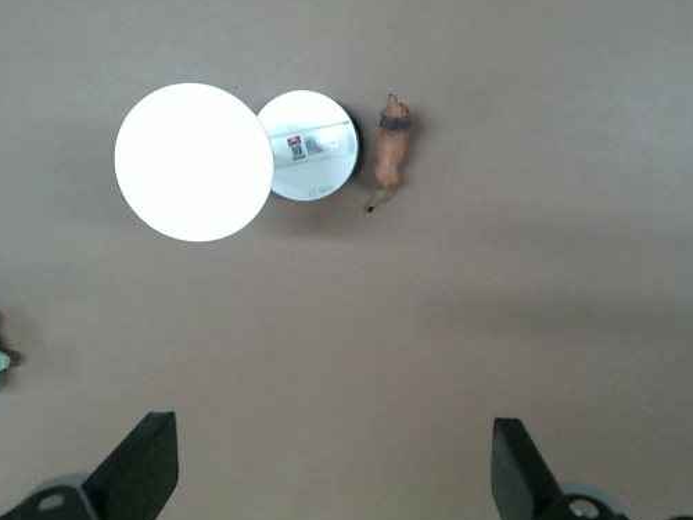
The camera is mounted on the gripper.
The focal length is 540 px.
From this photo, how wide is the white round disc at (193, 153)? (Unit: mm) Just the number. 115
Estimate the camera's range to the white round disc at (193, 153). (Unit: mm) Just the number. 399
